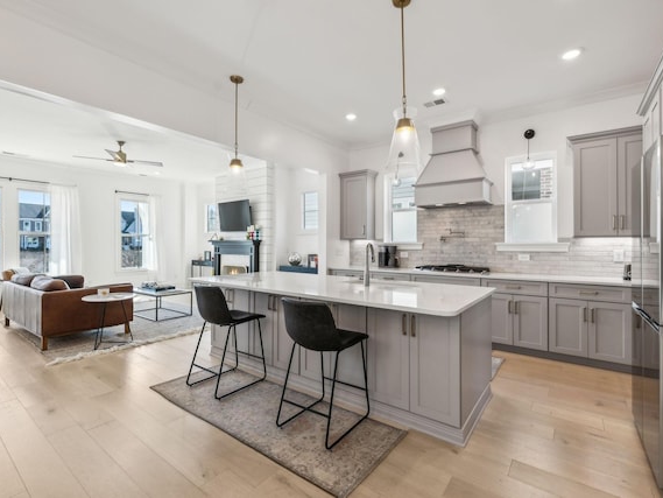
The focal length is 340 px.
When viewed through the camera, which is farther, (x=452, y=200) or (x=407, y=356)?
(x=452, y=200)

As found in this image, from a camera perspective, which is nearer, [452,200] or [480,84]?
[480,84]

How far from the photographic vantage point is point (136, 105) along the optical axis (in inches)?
127

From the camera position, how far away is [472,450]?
207cm

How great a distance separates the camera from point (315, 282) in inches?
127

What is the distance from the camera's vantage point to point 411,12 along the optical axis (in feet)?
8.42

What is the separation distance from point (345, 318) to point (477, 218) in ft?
9.76

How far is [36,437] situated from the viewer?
2210 mm

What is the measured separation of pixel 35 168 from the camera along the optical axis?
22.7ft

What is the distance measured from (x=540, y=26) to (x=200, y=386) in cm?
415

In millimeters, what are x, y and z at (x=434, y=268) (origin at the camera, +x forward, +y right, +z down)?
(4691, 1425, 276)

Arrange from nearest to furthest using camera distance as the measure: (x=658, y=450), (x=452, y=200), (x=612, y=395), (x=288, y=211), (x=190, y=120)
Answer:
(x=658, y=450) < (x=612, y=395) < (x=190, y=120) < (x=452, y=200) < (x=288, y=211)

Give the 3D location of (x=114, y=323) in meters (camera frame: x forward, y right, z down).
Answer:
(4.51, -2.87, 0.99)

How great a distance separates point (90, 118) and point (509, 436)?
575 centimetres

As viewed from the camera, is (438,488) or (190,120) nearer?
(438,488)

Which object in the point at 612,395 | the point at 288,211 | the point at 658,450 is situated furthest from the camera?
the point at 288,211

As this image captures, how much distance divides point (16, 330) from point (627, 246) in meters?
7.89

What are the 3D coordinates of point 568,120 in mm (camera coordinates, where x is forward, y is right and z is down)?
(4089, 2869, -1552)

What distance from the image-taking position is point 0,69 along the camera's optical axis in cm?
245

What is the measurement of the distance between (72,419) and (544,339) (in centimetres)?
434

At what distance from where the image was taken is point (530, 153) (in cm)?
434

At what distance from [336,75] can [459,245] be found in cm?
284

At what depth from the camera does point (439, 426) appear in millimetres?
2203
